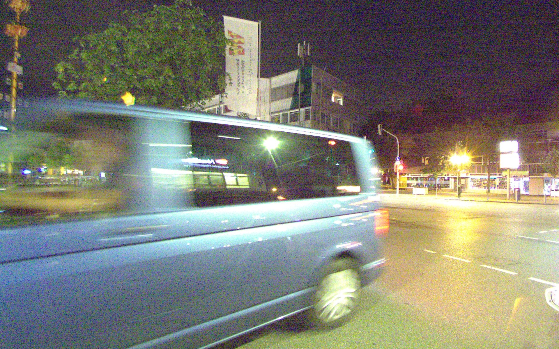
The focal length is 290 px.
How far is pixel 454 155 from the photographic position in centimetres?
2896

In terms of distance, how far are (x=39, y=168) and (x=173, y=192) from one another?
2.55 feet

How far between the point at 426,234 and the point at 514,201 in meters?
19.2

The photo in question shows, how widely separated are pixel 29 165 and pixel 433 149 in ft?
155

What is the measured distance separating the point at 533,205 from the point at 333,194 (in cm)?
2182

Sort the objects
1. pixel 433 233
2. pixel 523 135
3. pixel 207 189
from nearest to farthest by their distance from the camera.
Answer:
pixel 207 189
pixel 433 233
pixel 523 135

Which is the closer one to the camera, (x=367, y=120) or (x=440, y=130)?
(x=440, y=130)

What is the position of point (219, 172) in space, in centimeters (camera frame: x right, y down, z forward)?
(-44, -3, 207)

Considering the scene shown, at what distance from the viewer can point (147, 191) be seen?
6.62 ft

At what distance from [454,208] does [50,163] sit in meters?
17.7

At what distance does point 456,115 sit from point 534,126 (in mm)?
22775

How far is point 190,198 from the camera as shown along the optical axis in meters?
2.11

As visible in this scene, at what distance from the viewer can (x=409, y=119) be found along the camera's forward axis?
68.8 metres

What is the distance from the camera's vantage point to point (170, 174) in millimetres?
2054

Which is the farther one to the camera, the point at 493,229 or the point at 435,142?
the point at 435,142

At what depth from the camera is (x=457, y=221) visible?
10568mm

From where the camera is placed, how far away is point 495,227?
9.12 m

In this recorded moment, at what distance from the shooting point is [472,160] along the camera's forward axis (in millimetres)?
47317

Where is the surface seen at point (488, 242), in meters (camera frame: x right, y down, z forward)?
(4.98, 1.51, 6.89)

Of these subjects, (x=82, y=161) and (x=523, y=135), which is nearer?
(x=82, y=161)

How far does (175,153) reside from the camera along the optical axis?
2256mm

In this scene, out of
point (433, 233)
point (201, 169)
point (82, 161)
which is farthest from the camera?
point (433, 233)

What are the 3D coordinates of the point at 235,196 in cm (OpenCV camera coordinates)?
(-34, 14, 207)
